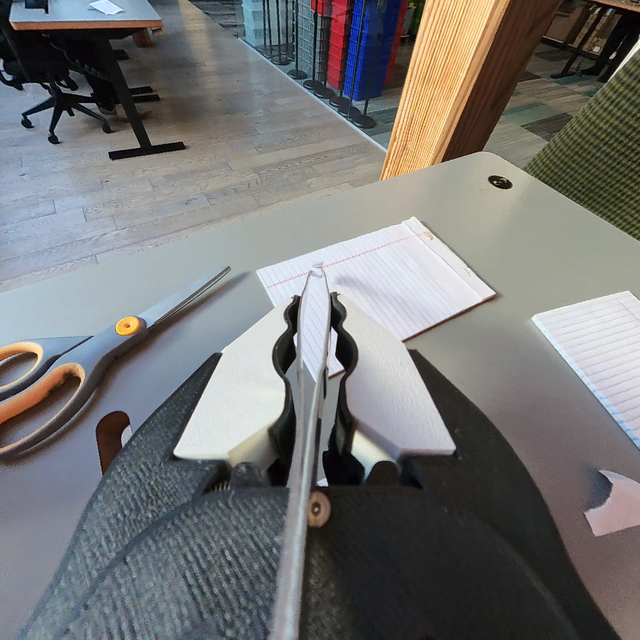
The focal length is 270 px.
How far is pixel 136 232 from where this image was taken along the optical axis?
170.2 cm

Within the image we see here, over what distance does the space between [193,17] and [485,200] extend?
22.307ft

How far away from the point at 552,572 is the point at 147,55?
524.3 cm

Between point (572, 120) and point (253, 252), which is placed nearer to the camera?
point (253, 252)

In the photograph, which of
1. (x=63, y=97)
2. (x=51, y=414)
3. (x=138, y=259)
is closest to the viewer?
(x=51, y=414)

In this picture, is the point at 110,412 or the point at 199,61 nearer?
the point at 110,412

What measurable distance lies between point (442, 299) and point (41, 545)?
1.085ft

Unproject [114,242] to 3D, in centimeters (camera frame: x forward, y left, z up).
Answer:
(164.1, 124.8, 46.8)

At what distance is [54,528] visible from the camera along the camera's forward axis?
155 mm

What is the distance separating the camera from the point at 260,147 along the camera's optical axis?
7.824ft

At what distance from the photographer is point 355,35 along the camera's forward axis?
258.3 centimetres

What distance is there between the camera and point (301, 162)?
90.93 inches

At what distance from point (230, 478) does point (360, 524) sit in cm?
3.2

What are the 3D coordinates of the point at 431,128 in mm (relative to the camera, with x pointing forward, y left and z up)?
(611, -251, 430)

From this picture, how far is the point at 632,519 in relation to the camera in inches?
7.02

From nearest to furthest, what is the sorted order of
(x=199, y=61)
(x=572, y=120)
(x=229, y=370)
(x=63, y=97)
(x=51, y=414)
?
(x=229, y=370)
(x=51, y=414)
(x=572, y=120)
(x=63, y=97)
(x=199, y=61)

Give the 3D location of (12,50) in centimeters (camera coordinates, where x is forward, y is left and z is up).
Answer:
(178.9, 202.7, 177.7)

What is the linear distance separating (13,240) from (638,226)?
8.509 feet

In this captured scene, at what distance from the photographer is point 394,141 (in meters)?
0.714

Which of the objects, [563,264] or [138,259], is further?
[563,264]

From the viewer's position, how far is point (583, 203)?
0.453 m

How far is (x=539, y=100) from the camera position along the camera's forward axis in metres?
3.510

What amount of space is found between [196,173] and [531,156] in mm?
3121
